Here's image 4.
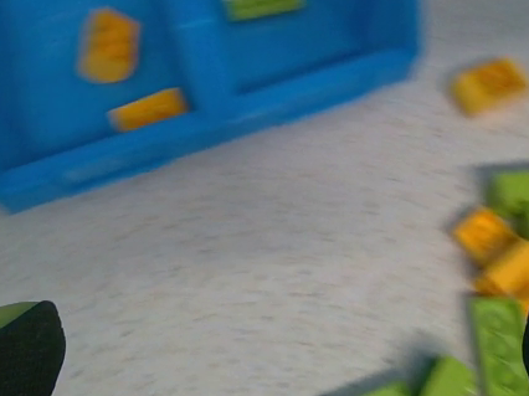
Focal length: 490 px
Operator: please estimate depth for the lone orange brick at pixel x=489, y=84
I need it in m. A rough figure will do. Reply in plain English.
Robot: Estimated at 0.38 m.
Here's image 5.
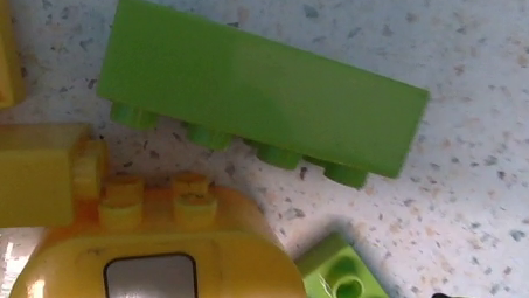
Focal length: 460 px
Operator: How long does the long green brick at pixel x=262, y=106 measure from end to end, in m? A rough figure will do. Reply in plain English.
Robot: It's 0.06 m long.
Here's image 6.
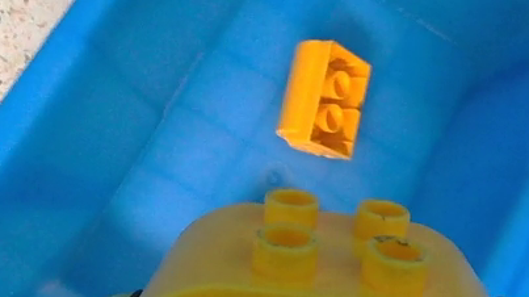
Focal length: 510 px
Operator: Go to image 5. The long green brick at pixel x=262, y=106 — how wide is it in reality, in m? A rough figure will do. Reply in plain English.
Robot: That'd be about 0.02 m.
